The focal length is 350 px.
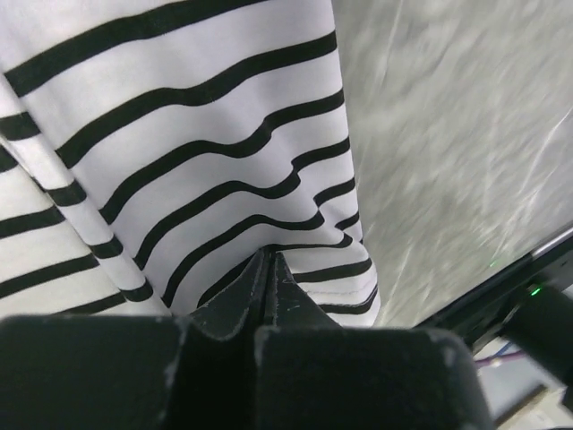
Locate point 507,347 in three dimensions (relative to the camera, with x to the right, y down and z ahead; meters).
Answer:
(0.238, 0.139, 0.372)

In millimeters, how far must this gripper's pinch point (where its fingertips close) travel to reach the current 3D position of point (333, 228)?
30

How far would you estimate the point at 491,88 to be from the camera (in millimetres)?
167

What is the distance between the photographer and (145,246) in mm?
125

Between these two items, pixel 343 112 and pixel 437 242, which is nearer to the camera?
pixel 343 112

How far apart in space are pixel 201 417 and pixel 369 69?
0.414 feet

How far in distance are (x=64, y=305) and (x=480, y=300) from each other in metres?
0.28

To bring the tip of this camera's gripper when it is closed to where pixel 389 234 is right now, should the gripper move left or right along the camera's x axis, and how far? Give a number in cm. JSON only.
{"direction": "right", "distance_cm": 6.2}

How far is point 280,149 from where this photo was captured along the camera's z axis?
128mm

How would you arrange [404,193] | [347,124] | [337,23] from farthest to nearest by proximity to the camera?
[404,193] → [347,124] → [337,23]

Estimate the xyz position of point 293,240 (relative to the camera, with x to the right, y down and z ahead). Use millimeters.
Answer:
(3, 10, 150)

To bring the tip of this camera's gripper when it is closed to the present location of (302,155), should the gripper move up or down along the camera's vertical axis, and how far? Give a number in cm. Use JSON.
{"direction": "up", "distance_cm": 4.1}

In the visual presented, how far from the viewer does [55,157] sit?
9.9cm

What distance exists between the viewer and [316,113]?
0.13m

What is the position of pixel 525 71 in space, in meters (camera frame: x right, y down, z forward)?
(0.119, -0.073, 0.172)

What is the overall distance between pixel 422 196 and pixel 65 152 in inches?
6.30

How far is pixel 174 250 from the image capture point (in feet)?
0.43

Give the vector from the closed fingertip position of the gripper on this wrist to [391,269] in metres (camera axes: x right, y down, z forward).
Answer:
(0.068, 0.013, 0.056)

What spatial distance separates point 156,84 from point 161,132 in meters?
0.01

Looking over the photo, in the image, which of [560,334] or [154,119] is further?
[560,334]

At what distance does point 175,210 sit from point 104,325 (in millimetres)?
94

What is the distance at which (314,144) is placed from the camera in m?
0.13

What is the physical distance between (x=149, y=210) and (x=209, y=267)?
3.6 centimetres

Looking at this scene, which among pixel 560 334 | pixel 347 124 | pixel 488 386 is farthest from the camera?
pixel 488 386

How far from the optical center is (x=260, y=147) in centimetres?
12.4

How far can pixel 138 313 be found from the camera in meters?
0.14
